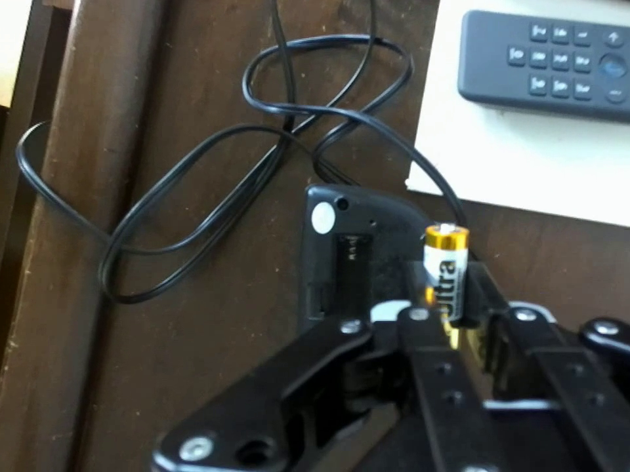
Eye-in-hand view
(1) What distance is the battery @ column 446, row 265 from the camera at?
(A) 5 cm
(B) 15 cm
(C) 8 cm
Solution: (B) 15 cm
(2) What's the distance to the spot at column 126, row 240 from the camera position?
(A) 26 cm
(B) 54 cm
Solution: (A) 26 cm
(3) What is the depth value of the pale book @ column 587, row 170?
(A) 23 cm
(B) 34 cm
Solution: (A) 23 cm
(4) From where the camera stands, is the spot at column 494, row 170 or the spot at column 325, row 347 closer?
(A) the spot at column 325, row 347
(B) the spot at column 494, row 170
Solution: (A) the spot at column 325, row 347
(5) depth of the spot at column 283, row 282
(A) 12 cm
(B) 52 cm
(C) 6 cm
(D) 25 cm
Solution: (D) 25 cm
(6) quick q: the spot at column 508, row 45 farther from cam than the spot at column 494, row 331?
(A) No
(B) Yes
Solution: (B) Yes
(7) the depth at the spot at column 542, row 375?
(A) 9 cm
(B) 6 cm
Solution: (A) 9 cm
